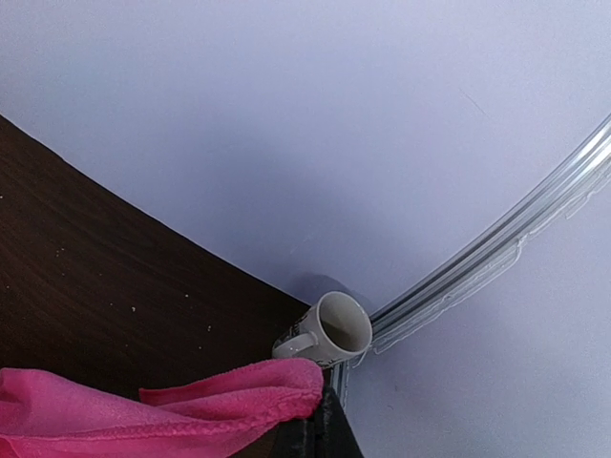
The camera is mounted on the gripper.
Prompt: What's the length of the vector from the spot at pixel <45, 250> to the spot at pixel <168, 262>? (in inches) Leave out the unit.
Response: 7.6

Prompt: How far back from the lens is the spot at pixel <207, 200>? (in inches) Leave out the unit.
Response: 18.4

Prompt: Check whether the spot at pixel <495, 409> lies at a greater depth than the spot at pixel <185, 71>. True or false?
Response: False.

